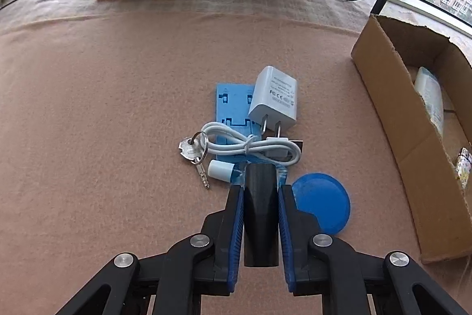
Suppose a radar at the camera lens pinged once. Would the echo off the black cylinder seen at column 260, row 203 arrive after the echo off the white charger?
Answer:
no
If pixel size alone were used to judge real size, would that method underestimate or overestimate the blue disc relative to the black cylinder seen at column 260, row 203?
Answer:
underestimate
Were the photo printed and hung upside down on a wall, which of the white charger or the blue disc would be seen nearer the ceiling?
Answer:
the blue disc
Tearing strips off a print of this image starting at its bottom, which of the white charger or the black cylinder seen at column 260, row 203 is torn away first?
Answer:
the black cylinder
